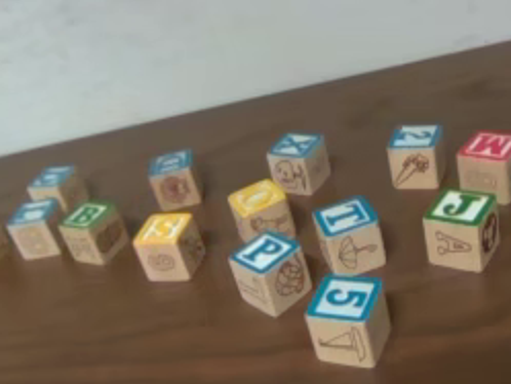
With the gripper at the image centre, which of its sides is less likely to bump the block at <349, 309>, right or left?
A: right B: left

B

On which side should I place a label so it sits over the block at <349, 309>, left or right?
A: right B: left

A

